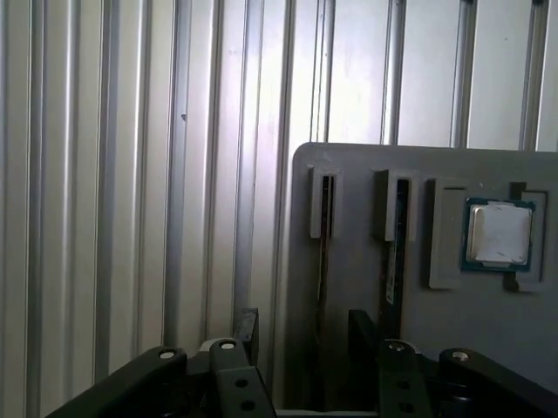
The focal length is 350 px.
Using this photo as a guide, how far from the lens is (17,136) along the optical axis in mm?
195

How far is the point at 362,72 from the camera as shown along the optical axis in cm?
19.2

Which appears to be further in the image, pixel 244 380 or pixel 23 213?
pixel 23 213

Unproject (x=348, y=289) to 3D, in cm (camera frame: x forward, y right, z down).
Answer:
(19.0, 3.8, 4.2)

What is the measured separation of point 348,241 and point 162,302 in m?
0.112

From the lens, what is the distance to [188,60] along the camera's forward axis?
193 millimetres

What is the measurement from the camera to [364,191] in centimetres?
18.7

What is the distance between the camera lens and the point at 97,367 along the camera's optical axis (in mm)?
201

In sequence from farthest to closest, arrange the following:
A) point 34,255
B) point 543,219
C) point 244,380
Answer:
point 34,255 > point 543,219 > point 244,380

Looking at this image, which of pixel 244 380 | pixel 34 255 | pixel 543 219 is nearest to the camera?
pixel 244 380

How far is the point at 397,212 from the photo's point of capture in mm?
178

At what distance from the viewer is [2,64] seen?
0.194 m

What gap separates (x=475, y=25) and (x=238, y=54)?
133 mm

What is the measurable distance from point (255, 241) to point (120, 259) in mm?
78

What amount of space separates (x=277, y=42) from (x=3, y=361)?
24.5 cm

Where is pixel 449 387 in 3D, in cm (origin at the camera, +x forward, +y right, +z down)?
(10.0, 5.0, 5.2)

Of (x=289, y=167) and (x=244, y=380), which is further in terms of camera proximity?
(x=289, y=167)

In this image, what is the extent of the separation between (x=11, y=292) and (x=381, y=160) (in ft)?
0.739

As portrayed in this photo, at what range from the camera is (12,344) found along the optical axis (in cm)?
20.1

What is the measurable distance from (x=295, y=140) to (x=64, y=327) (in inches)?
6.82

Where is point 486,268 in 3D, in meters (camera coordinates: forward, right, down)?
(0.180, 0.109, 0.029)

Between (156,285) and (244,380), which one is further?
(156,285)

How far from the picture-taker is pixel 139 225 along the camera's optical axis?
0.645 ft
